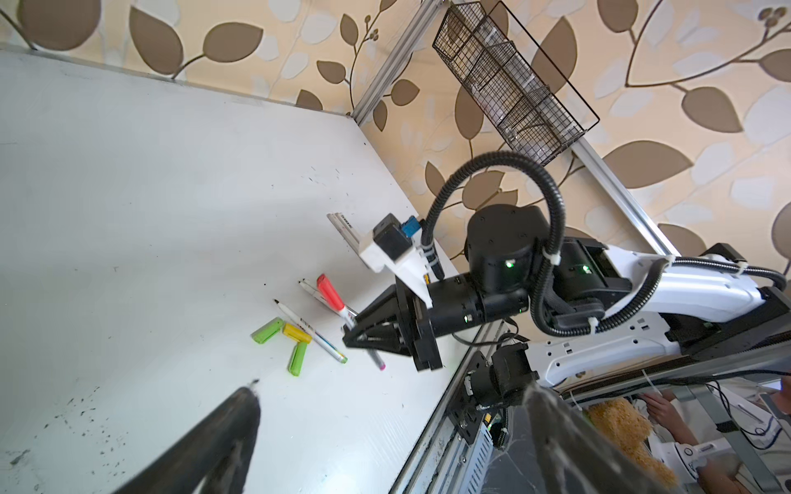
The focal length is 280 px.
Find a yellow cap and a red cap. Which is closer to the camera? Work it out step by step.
Yellow cap: pixel (292, 332), depth ≈ 38.4 cm
Red cap: pixel (322, 283), depth ≈ 42.7 cm
Comparison: 38.4 < 42.7
Closer: yellow cap
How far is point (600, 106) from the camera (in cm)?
60.9
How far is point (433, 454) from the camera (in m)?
0.434
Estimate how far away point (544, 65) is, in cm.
63.6
